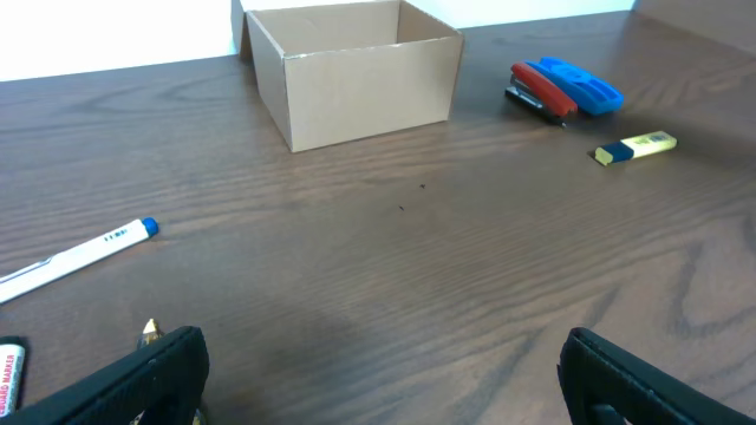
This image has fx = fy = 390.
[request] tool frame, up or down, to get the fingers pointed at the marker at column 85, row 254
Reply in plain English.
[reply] Shift down.
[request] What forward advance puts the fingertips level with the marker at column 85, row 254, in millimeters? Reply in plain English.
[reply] 157 mm or so.
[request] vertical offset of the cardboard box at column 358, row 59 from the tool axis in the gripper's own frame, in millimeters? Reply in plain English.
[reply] Move 44 mm up.
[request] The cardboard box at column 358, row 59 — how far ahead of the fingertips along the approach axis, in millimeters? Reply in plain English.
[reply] Close to 304 mm.
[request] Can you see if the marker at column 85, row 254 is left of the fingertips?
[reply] Yes.
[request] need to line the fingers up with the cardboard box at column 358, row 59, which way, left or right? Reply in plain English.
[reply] Pretty sure it's left.
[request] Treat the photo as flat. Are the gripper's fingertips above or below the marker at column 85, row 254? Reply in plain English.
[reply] The gripper's fingertips appear below the marker at column 85, row 254 in the photo.
